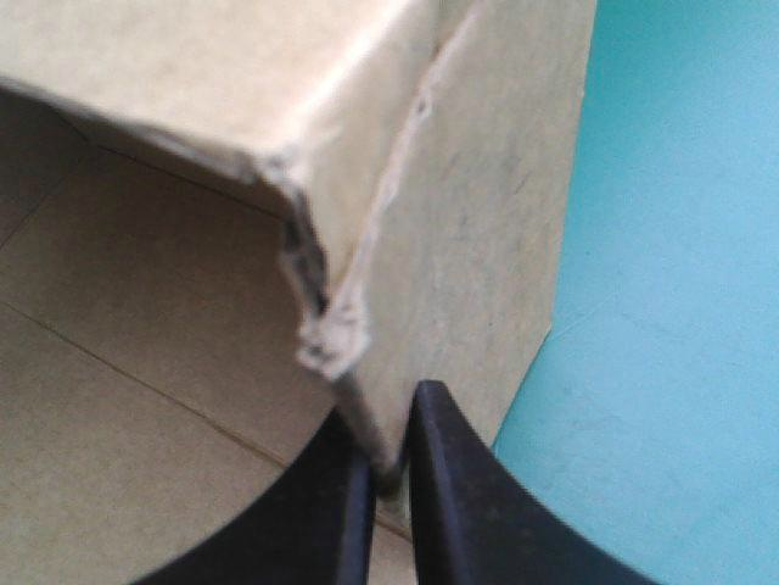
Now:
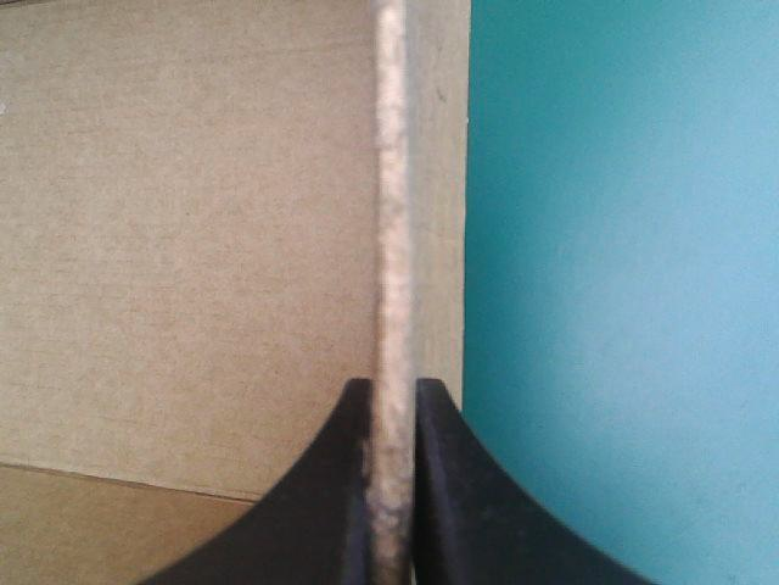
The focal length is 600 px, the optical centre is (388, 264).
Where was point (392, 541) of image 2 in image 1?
moved
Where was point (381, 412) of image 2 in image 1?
moved
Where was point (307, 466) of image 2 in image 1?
on the gripper
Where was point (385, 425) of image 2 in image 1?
moved
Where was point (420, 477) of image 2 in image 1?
on the gripper
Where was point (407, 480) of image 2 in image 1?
moved
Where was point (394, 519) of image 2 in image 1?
moved
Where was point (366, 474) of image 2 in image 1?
on the gripper
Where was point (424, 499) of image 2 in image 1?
on the gripper
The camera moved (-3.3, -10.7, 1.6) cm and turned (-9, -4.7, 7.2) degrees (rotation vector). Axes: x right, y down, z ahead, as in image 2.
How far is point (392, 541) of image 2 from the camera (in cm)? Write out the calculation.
Match in image 1: it moved, so can't triangulate
Depth ≈ 9.1 cm
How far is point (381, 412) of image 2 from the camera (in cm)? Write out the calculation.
Match in image 1: it moved, so can't triangulate
Depth ≈ 9.4 cm
